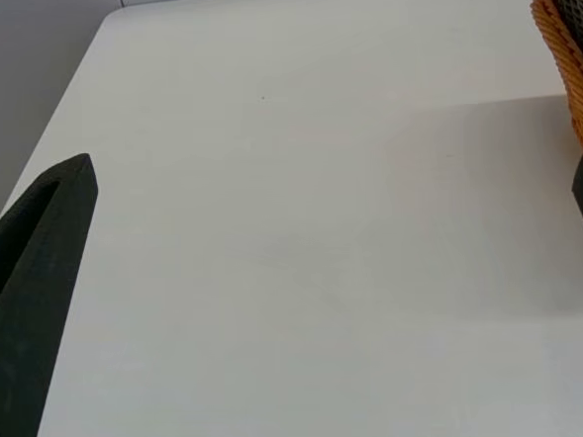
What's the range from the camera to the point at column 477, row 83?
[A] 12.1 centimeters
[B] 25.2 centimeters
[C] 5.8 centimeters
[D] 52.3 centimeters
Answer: D
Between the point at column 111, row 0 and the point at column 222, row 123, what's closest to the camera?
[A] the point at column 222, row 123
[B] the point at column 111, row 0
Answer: A
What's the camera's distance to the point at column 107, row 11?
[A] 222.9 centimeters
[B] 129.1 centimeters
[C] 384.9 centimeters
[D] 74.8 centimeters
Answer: D
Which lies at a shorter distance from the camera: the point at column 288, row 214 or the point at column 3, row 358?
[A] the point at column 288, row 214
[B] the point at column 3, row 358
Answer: B
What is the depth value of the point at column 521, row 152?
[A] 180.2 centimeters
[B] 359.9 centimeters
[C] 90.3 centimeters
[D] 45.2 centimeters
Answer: D
